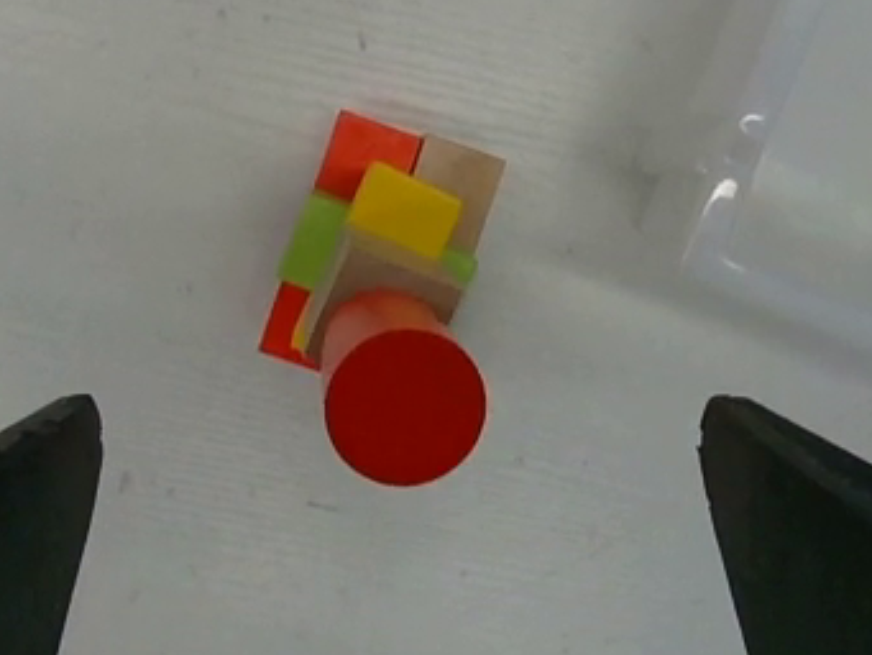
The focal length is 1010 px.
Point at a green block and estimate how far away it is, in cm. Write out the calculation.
Pixel: (297, 267)
Opposite edges: (297, 284), (331, 199)
Apparent size = √((331 − 297)² + (284 − 199)²) = 92 px
Real size ≈ 2.5 cm
Distance = focal length × real size ÷ apparent size = 1010 × 2.5 ÷ 92 = 27.4 cm
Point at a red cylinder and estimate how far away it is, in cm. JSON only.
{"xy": [405, 395], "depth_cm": 15.6}
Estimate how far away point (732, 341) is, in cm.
33.1
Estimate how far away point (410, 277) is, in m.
0.205
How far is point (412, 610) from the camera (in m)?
0.331
